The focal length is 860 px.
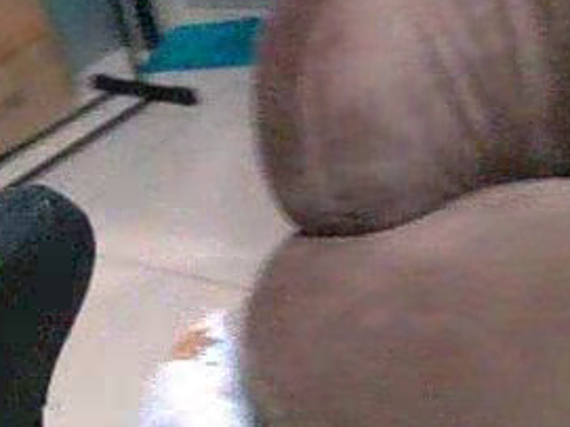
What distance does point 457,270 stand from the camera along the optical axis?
2.718ft

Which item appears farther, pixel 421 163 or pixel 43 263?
pixel 421 163

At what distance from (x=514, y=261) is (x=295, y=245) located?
24.9 centimetres

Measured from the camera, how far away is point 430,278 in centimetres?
82.6

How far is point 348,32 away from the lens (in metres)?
0.879

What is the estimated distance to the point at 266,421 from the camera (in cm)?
78.9

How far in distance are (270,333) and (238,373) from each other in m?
0.052

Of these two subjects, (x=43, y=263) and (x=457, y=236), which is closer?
(x=43, y=263)

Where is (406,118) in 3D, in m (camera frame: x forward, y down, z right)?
(0.915, -0.102, 0.131)

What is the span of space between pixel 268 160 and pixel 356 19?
0.575ft

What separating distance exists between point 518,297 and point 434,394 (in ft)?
0.430

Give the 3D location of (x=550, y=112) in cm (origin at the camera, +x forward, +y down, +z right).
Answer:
(94.7, -11.2, 29.5)

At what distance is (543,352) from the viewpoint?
705 mm

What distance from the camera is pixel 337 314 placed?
0.817 meters

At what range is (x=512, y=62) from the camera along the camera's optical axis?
3.050 ft

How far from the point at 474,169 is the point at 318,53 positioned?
0.235 meters

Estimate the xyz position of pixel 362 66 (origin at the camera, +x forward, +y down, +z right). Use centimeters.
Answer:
(88.3, -15.3, 8.1)

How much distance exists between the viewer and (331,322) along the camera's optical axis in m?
0.811

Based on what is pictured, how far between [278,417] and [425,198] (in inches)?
12.35

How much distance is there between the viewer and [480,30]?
3.017ft
